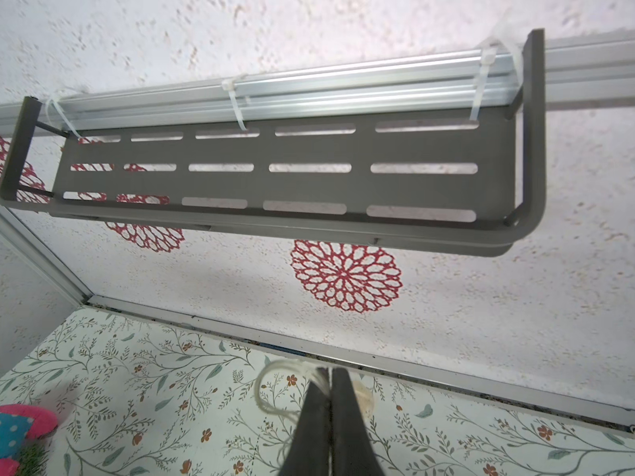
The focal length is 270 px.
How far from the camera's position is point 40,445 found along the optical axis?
1.559 ft

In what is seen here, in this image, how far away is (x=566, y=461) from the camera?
1.061ft

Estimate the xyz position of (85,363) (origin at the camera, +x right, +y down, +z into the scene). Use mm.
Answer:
(-475, 241, 577)

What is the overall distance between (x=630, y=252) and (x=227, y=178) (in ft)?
1.28

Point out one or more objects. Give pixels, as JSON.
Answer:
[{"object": "string light", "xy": [257, 389]}]

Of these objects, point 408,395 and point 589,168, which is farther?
point 408,395

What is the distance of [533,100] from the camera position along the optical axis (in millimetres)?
136

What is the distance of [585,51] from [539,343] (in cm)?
34.1

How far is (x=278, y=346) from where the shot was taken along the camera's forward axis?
0.53 metres

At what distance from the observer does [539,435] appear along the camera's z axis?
1.137 ft

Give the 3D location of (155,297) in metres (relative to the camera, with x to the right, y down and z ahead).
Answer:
(-0.382, 0.131, 0.653)

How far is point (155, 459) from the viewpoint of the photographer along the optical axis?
42.5 centimetres

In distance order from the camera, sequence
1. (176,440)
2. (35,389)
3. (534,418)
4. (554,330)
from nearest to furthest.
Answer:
1. (554,330)
2. (534,418)
3. (176,440)
4. (35,389)

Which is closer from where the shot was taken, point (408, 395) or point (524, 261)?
point (524, 261)

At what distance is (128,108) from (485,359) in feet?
1.88

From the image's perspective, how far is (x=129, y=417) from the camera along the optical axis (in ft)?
1.57

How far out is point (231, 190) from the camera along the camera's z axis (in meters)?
0.25

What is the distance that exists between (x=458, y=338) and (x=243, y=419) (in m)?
0.36
